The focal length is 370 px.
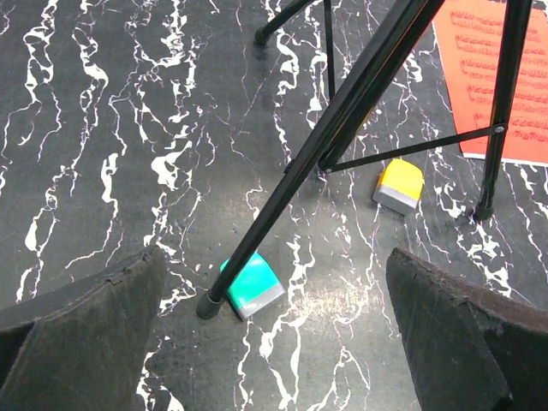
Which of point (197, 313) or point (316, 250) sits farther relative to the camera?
point (316, 250)

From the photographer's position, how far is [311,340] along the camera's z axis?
12.99 inches

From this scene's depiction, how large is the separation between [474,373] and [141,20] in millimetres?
485

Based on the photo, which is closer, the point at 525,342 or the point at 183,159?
the point at 525,342

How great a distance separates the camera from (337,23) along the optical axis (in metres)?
0.498

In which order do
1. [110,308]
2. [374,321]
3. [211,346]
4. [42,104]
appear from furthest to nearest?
[42,104] > [374,321] > [211,346] > [110,308]

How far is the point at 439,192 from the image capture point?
41.8 centimetres

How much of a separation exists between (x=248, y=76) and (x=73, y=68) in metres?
0.189

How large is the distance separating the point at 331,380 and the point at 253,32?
40.4 cm

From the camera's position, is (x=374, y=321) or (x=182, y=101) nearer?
(x=374, y=321)

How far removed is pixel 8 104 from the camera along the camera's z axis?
370mm

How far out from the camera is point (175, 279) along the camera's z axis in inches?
13.04

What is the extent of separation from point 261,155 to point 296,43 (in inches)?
6.86

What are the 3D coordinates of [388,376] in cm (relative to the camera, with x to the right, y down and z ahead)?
(10.3, 15.4, 32.9)

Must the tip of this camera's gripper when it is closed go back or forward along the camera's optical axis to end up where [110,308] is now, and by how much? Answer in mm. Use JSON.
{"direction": "back", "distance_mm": 48}

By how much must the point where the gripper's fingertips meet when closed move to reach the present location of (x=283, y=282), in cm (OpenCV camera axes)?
(0.9, 5.3, 19.8)

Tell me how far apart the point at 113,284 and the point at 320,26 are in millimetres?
476

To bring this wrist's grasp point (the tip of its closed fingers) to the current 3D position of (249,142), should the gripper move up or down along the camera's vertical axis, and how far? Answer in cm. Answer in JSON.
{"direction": "up", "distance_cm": 8.7}

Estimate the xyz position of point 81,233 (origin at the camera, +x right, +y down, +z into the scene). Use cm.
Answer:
(-17.2, 2.5, 33.3)

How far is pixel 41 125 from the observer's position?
36.7 centimetres

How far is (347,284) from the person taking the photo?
356 millimetres

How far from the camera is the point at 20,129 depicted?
1.187ft

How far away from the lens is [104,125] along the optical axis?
1.241 ft

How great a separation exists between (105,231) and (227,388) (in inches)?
6.86

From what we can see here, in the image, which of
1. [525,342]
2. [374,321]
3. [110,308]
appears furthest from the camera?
[374,321]

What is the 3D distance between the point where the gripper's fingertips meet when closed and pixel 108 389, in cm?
7.4

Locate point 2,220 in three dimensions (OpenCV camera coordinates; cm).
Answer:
(-23.8, 1.3, 32.6)
